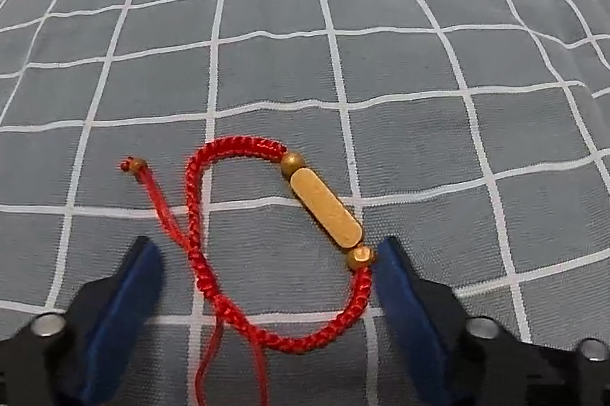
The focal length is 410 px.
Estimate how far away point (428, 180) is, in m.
0.13
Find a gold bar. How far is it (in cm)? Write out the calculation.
Pixel: (325, 207)
Endpoints: (294, 171), (356, 244)
Apparent span = sqrt((356 - 294)**2 + (244 - 171)**2) = 96 px
Real span ~ 3.0 cm
Depth = focal length * real span / apparent span = 410 * 3.0 / 96 = 12.8 cm
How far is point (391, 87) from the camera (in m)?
0.15
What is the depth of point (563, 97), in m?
0.14
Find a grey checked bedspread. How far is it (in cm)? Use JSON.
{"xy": [510, 74], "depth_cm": 14.9}
